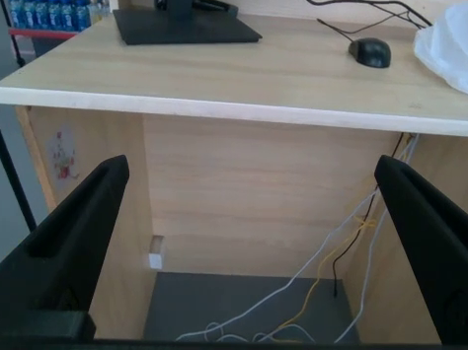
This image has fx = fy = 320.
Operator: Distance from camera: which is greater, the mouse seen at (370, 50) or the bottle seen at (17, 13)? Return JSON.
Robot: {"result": "bottle"}
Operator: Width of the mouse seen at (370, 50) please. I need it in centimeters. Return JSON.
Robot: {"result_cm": 6.0}
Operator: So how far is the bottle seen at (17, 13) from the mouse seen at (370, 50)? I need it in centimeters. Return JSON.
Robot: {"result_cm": 178.6}
